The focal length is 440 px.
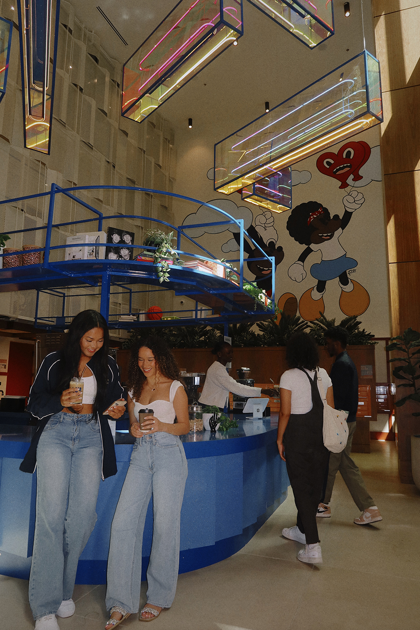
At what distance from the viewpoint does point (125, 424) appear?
3.58 meters

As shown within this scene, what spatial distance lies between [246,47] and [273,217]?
4.75 m

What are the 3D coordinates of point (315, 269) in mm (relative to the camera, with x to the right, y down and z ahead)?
(3109, -1351, 12977)

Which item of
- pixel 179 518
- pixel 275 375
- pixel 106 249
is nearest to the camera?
pixel 179 518

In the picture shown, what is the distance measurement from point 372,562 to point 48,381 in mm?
2826

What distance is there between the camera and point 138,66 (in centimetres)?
600

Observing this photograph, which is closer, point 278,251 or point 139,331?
point 139,331

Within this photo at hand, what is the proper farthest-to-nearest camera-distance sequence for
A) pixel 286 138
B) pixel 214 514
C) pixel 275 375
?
pixel 275 375, pixel 286 138, pixel 214 514

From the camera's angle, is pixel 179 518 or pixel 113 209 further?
pixel 113 209

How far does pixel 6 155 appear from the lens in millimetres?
9180

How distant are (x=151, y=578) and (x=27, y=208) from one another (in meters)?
9.05

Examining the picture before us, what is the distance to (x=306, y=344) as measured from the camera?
358 cm

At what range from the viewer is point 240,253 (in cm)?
523

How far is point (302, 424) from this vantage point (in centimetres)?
343

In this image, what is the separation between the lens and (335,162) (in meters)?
13.2

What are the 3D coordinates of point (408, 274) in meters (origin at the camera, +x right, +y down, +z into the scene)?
(2.91, -0.59, 6.43)

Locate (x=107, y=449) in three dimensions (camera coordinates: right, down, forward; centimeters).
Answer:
(-63, 83, 269)

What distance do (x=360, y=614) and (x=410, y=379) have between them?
4.18m

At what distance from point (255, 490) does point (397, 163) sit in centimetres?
548

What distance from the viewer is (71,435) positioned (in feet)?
8.35

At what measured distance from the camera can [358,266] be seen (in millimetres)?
12375

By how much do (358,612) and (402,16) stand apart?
26.3ft

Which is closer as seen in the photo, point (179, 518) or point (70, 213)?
point (179, 518)
